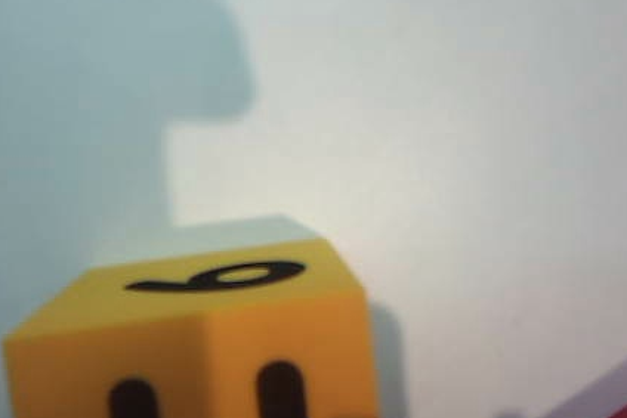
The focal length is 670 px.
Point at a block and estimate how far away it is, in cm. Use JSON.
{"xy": [194, 393], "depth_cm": 9.1}
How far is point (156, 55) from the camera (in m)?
0.140
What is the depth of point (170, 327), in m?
0.090
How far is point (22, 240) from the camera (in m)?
0.141
